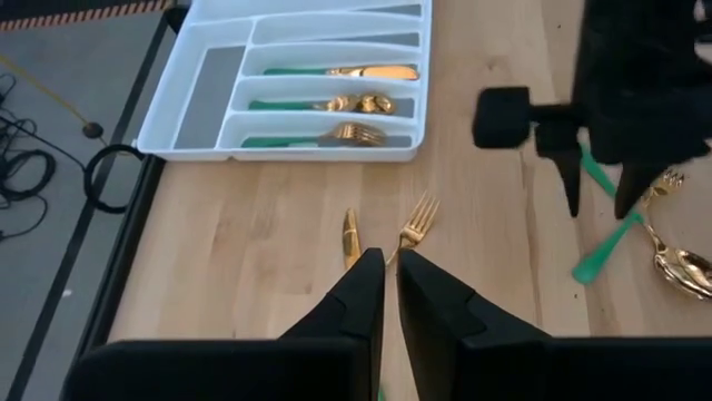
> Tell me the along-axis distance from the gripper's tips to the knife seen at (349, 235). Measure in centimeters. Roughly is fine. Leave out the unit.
29
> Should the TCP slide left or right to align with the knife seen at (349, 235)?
left
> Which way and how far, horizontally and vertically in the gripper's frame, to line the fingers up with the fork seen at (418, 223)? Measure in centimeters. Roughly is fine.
right 6 / down 11
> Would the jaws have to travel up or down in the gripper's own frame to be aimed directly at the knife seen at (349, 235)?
down
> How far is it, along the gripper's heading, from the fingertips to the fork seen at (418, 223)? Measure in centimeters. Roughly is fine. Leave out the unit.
28
